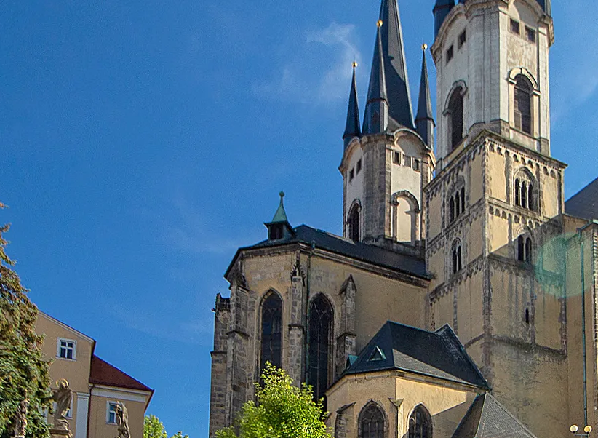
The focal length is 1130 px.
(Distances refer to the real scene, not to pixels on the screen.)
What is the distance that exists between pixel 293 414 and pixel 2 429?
11.2 meters

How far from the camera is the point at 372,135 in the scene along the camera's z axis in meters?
60.1

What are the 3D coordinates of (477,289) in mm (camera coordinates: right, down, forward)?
(7307, 2895, 45631)

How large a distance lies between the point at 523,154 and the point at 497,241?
4.65m

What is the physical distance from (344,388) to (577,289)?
11.0 metres

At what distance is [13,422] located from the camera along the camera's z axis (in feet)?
125

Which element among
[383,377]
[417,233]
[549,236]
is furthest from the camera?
[417,233]

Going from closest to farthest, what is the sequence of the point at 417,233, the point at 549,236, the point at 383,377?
the point at 383,377 → the point at 549,236 → the point at 417,233

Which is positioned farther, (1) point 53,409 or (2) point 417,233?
(2) point 417,233

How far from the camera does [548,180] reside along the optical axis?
49064 mm

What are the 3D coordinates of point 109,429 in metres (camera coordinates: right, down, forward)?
(-8.25, 9.25, 51.17)

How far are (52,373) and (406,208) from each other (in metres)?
20.2

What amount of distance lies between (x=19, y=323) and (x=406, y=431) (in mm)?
13850

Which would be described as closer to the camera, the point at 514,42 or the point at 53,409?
the point at 53,409

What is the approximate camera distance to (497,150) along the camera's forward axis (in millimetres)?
47595

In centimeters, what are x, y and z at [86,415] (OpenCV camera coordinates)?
(-917, 854, 5066)

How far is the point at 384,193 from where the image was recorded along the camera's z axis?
59053mm

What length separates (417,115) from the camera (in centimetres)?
6568

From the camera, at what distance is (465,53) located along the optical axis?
2026 inches

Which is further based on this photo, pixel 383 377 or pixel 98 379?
pixel 98 379

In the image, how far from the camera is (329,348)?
159 feet

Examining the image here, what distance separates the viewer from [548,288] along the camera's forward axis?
4624cm

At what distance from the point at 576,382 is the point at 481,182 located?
911 centimetres
